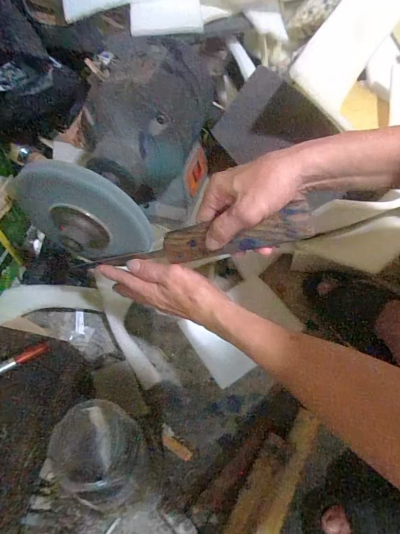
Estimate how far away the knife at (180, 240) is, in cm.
37.8
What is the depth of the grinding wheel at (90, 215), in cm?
38.4
